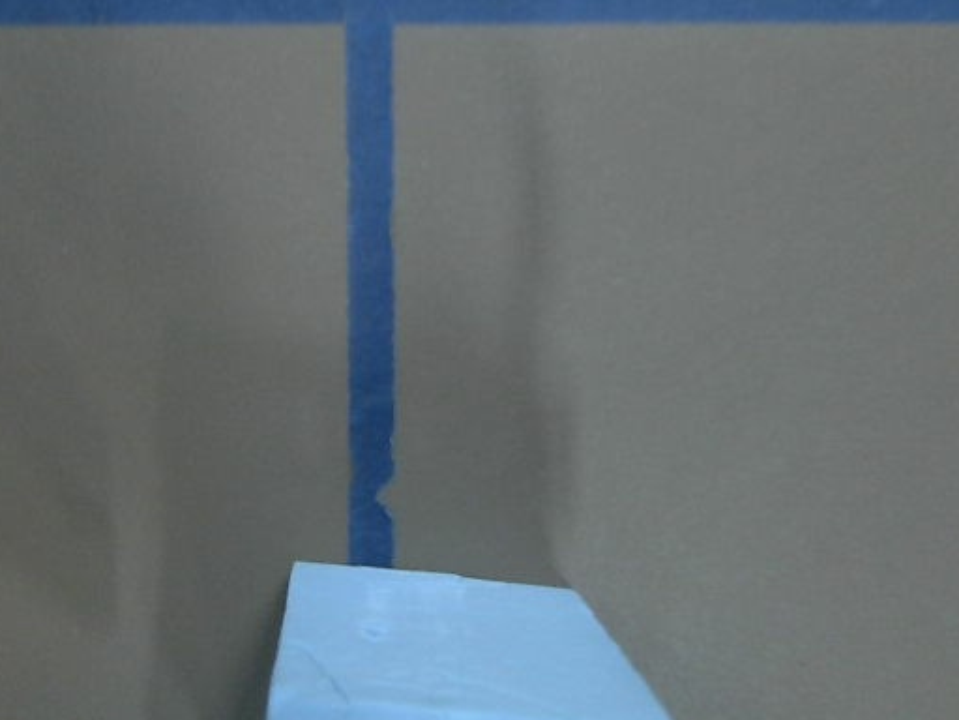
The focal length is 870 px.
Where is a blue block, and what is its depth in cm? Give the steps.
Position in the image: (390, 651)
Endpoints: (280, 648), (619, 648)
Span in the image = 619 - 280 = 339 px
Actual span ≈ 6.2 cm
Distance = focal length · actual span / span in the image = 870 · 6.2 / 339 = 15.9 cm
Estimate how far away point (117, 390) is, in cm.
18.4
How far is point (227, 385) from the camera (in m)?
0.185
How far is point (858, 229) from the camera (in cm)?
18.9
